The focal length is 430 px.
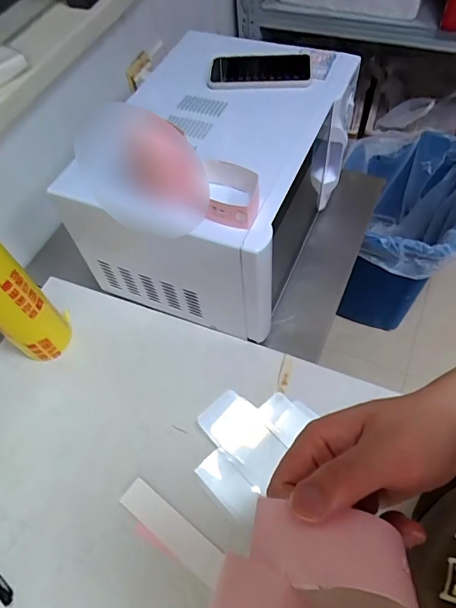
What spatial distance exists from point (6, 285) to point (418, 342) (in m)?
1.676

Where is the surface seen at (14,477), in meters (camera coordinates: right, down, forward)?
(-0.316, 0.258, 0.641)

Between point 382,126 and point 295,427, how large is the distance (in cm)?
138.9

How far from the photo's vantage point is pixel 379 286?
1326 mm

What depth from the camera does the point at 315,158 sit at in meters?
0.776

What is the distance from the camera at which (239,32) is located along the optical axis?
54.46 inches

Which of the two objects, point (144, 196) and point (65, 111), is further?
point (65, 111)

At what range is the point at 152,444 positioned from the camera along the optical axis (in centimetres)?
63.9

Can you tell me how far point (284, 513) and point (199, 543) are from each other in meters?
0.398

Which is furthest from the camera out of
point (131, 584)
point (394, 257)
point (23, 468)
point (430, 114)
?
point (430, 114)

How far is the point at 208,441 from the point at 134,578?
0.194 metres

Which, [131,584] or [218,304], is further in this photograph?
[218,304]

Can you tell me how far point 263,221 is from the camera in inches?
21.30

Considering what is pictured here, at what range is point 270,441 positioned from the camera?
0.623 m

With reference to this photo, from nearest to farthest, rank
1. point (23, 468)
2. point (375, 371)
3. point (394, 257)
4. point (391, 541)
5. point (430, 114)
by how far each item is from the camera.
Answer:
point (391, 541)
point (23, 468)
point (394, 257)
point (430, 114)
point (375, 371)

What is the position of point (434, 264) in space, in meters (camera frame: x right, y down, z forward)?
(0.549, -0.105, 1.151)

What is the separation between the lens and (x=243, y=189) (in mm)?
560

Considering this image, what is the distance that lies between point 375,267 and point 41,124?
0.913 m

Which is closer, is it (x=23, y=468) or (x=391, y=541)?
(x=391, y=541)

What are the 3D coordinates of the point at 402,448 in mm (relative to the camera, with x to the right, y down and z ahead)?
(94, 78, 234)

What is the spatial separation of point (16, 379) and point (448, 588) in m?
0.659

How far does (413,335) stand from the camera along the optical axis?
182.7 cm

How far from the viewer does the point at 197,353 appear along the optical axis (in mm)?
728
